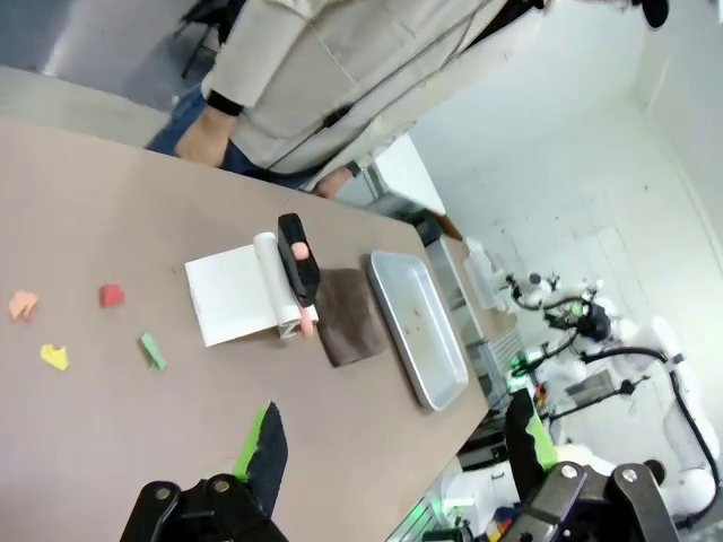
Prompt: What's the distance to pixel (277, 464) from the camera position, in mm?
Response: roughly 118mm

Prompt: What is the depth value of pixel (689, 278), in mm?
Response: roughly 2788mm

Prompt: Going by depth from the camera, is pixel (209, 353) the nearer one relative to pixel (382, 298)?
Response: yes

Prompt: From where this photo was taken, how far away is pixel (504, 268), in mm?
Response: roughly 3726mm

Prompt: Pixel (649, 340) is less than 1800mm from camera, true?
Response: yes

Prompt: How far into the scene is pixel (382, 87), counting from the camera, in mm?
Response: roughly 656mm

